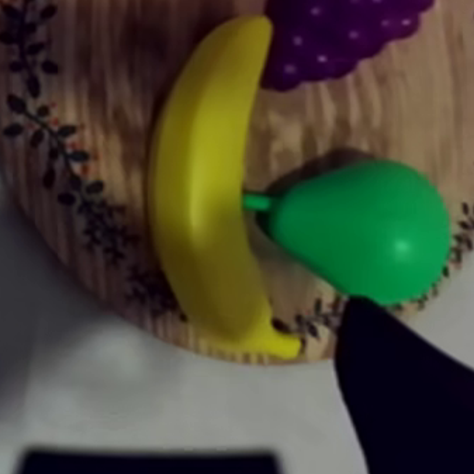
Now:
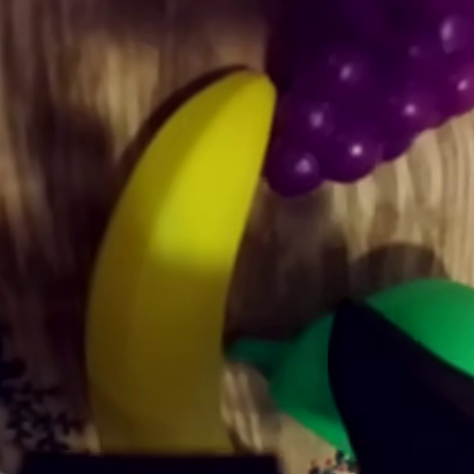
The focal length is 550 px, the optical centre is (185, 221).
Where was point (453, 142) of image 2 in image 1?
[389, 87]
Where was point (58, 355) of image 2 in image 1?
[124, 184]
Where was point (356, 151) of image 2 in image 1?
[322, 59]
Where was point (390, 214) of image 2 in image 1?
[345, 127]
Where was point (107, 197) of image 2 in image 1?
[165, 83]
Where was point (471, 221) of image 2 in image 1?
[405, 144]
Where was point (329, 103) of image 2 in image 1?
[305, 31]
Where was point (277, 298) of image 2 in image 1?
[270, 172]
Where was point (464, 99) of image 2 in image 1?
[388, 34]
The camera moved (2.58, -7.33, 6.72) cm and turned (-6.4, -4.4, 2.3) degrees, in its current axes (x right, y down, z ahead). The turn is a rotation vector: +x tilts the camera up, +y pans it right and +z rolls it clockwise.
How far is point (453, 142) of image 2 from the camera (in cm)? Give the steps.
Same point in image 1: (389, 87)
Lens distortion: too large to triangulate
Depth ≈ 17.4 cm
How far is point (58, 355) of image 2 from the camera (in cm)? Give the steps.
Same point in image 1: (124, 184)
Lens distortion: too large to triangulate
Depth ≈ 14.2 cm
